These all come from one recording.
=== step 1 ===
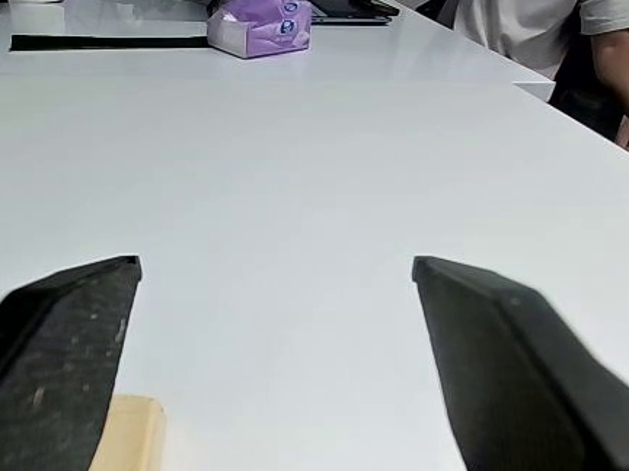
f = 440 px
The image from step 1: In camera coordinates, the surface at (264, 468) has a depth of 15.6 cm.
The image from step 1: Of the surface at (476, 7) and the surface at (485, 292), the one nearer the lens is the surface at (485, 292).
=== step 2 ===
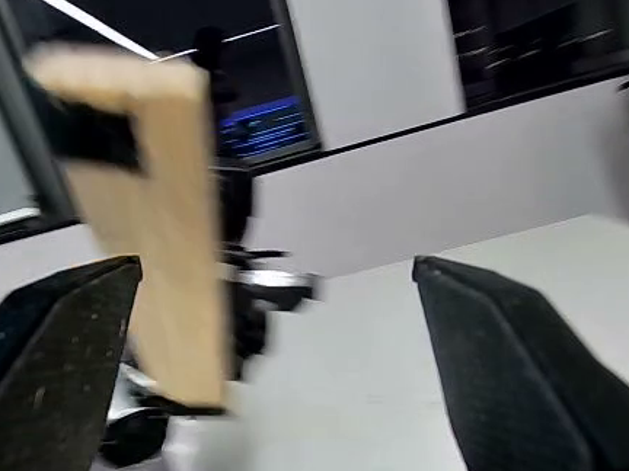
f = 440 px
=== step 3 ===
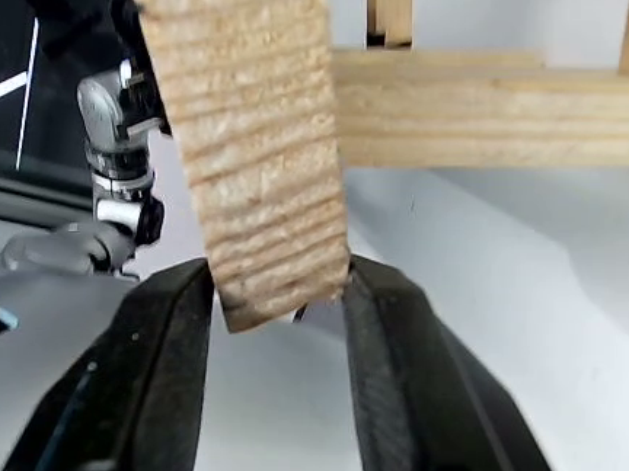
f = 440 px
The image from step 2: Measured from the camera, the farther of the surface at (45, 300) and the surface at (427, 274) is the surface at (427, 274).
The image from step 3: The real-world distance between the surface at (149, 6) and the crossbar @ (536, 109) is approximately 8.9 cm.
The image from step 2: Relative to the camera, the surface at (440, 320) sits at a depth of 8.9 cm.
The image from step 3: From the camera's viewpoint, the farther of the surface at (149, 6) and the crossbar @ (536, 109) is the crossbar @ (536, 109).
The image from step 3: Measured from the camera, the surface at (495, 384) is 6.3 cm away.
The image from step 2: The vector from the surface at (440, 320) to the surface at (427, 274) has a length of 1.1 cm.
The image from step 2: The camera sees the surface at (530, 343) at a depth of 6.3 cm.
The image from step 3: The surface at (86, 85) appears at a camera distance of 39.6 cm.
